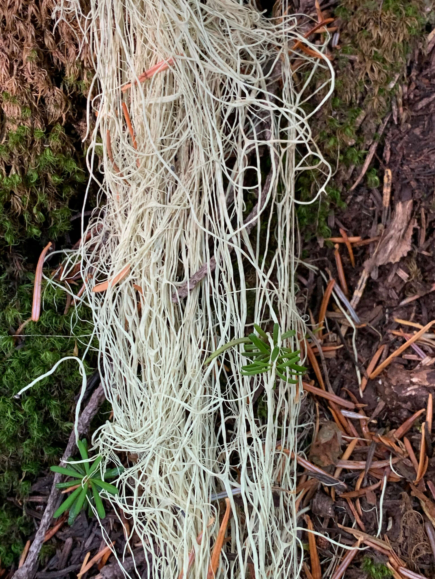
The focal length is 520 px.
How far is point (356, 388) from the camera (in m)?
0.167
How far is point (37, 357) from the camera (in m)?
0.163
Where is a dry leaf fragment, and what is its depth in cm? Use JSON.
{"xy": [326, 445], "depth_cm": 16.2}
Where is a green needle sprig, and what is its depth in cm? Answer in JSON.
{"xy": [267, 354], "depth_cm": 14.6}
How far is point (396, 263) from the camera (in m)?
0.165
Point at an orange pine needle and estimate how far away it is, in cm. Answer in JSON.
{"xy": [39, 284], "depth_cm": 16.6}
